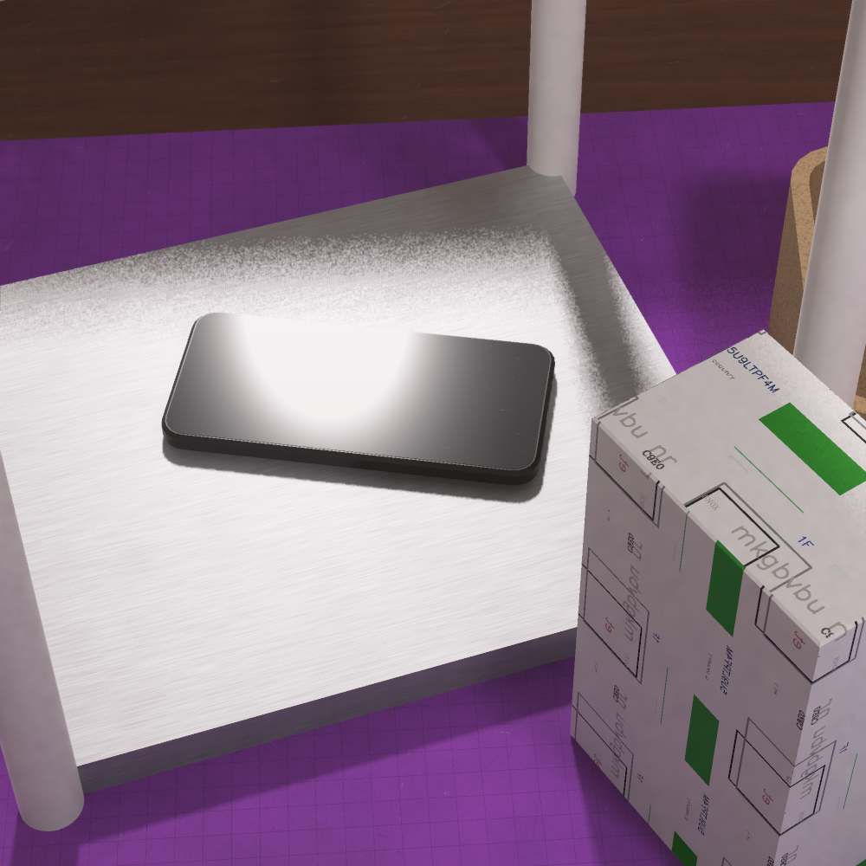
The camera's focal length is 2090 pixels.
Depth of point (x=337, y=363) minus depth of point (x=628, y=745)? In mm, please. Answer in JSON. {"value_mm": 124}
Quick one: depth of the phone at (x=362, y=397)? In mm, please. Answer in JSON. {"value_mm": 783}
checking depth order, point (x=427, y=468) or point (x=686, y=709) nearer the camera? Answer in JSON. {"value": "point (x=686, y=709)"}
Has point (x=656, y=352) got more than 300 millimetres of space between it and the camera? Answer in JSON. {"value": true}
